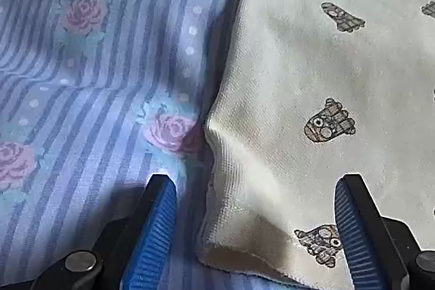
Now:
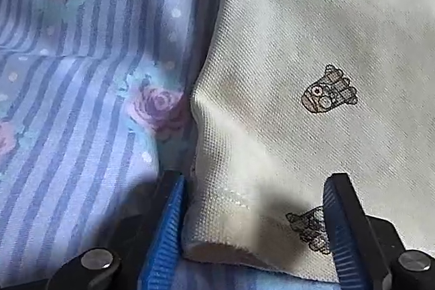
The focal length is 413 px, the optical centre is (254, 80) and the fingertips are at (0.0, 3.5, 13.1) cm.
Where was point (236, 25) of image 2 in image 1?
[245, 62]
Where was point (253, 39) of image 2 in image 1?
[261, 75]
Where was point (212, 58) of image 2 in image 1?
[224, 92]
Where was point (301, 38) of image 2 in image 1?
[303, 74]
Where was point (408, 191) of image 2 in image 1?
[403, 210]
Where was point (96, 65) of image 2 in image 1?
[115, 95]
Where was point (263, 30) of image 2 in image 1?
[269, 67]
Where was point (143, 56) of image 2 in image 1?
[158, 88]
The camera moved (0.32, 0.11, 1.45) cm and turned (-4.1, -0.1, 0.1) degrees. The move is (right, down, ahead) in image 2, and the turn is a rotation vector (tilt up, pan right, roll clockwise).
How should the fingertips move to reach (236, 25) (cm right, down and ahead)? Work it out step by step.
In image 1: (245, 62)
Lens distortion: small
Without the rotation = (245, 62) rotated by (4.1, 0.1, -0.1) degrees = (246, 32)
Disparity in x = 246 − 236 = 10 px
Pixels from centre = 246 − 254 = -8 px
Depth = (focal length × move right − pixels from centre × move ahead) / disparity = (413 × 0.32 − (-8) × 1.45) / 10 = (132.16 − (-11.6)) / 10 = 143.76 / 10 = 14.4 cm
Right of the camera = (x − centre x) × depth / focal length = (236 − 254) × 14.4 / 413 = -0.6 cm
Down from the camera = (y − centre y) × depth / focal length = (25 − 80) × 14.4 / 413 = -1.9 cm
Offset = (right, down, depth) − fingertips = (-0.6, -1.9, 14.4) − (0.0, 3.5, 13.1) = (-0.6, -5.4, 1.3) cm
Would the fingertips close on that exact spot? no
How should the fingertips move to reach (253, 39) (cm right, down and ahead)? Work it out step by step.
In image 1: (261, 75)
Lens distortion: small
Without the rotation = (261, 75) rotated by (4.1, 0.1, -0.1) degrees = (262, 45)
Disparity in x = 262 − 253 = 9 px, too small to triangulate
Depth by eye ≈ 14.6 cm
Right of the camera = (x − centre x) × depth / focal length = (253 − 254) × 14.6 / 413 = 0.0 cm
Down from the camera = (y − centre y) × depth / focal length = (39 − 80) × 14.6 / 413 = -1.4 cm
Offset = (right, down, depth) − fingertips = (0.0, -1.4, 14.6) − (0.0, 3.5, 13.1) = (0.0, -4.9, 1.5) cm
Would the fingertips close on that exact spot? no
